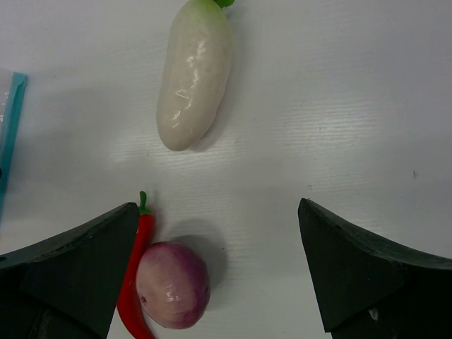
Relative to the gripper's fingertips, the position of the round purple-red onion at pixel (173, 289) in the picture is lower.
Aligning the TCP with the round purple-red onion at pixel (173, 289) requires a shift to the left.
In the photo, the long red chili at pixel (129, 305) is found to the left of the gripper.
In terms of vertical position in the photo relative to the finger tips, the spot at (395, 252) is further down.
